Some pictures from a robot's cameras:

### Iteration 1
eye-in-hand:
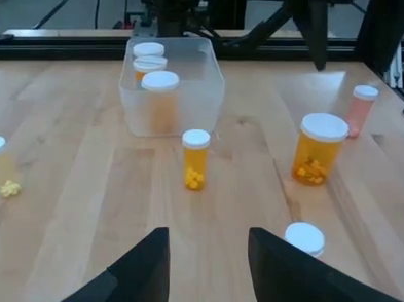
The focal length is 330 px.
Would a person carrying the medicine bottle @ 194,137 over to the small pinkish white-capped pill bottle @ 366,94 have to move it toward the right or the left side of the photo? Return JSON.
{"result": "right"}

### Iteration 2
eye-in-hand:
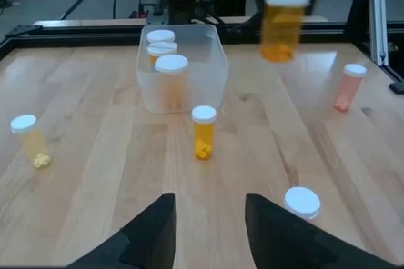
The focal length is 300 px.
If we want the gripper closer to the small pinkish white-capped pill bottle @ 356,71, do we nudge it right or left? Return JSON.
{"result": "right"}
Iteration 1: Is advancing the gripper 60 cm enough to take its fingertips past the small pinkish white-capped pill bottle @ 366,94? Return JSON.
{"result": true}
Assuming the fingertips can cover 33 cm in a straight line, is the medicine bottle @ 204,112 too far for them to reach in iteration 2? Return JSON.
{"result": false}
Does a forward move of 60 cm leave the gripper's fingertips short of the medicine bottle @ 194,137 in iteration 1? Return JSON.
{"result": false}
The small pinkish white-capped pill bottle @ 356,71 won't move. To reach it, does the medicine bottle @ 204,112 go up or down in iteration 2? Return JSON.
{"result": "up"}
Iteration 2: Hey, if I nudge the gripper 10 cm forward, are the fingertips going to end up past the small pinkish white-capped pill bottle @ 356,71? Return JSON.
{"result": false}
